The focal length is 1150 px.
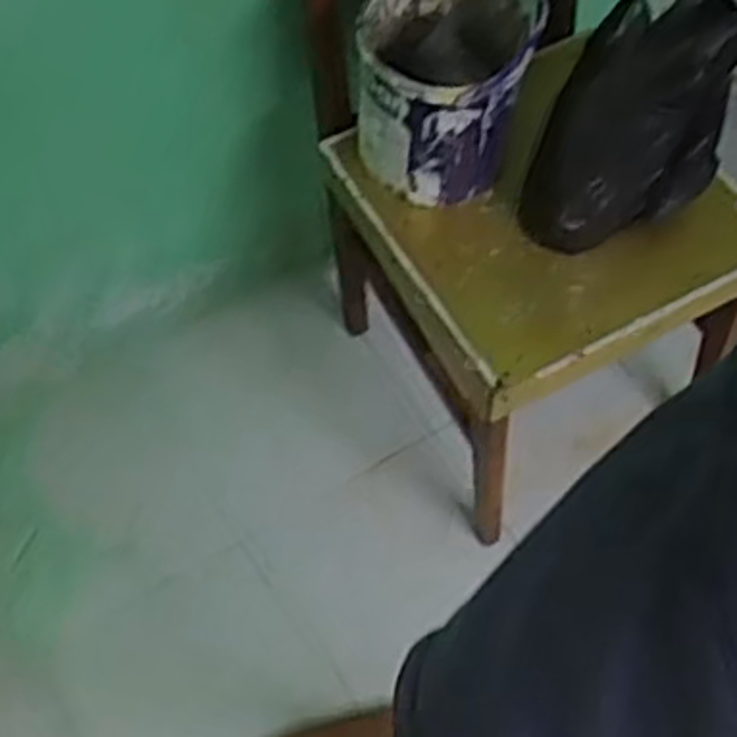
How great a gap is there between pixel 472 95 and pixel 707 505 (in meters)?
0.947

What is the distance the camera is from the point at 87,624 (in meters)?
1.466

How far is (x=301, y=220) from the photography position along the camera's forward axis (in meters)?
1.712

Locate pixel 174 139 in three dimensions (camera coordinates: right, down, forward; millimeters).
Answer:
(-256, -301, 1524)

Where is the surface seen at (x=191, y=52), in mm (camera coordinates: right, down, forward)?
(-213, -379, 1393)

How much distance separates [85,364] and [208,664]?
0.429m

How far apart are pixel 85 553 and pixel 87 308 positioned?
32.1cm

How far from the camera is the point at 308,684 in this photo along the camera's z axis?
1.504 metres

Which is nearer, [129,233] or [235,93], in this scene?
[235,93]

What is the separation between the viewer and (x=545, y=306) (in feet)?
3.993

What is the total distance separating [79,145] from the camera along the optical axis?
147.4 centimetres

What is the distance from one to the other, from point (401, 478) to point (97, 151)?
580 mm

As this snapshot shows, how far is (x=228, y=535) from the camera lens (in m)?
1.508

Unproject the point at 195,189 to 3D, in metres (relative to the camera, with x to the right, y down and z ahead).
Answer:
(-0.242, -0.249, 1.610)

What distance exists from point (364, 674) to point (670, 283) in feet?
2.158

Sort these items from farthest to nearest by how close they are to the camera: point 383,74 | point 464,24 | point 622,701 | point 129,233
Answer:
point 129,233 → point 464,24 → point 383,74 → point 622,701

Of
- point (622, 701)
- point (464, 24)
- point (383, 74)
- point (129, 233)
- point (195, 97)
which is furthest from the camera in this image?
point (129, 233)

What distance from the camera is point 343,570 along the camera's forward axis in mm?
1511

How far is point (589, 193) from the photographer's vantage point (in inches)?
48.48

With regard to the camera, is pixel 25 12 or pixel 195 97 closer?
pixel 25 12

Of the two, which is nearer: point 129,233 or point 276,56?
point 276,56

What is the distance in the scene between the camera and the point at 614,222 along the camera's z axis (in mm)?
1248

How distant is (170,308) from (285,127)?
0.291 metres
